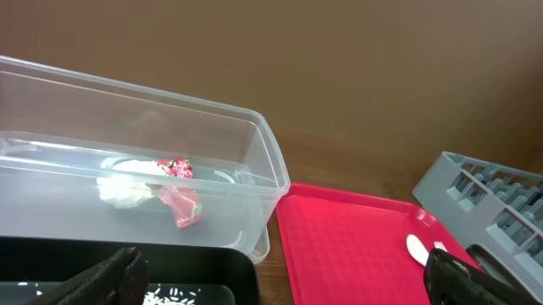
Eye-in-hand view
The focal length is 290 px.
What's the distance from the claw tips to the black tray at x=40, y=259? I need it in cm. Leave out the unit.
22.8

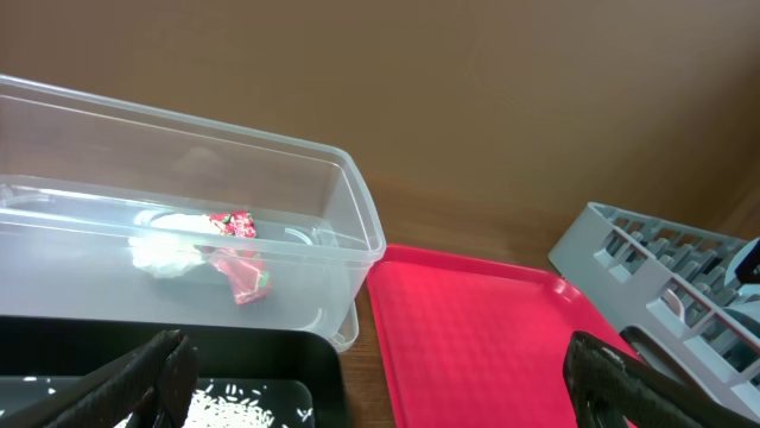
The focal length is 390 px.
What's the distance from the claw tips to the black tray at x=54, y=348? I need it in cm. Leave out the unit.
22.8

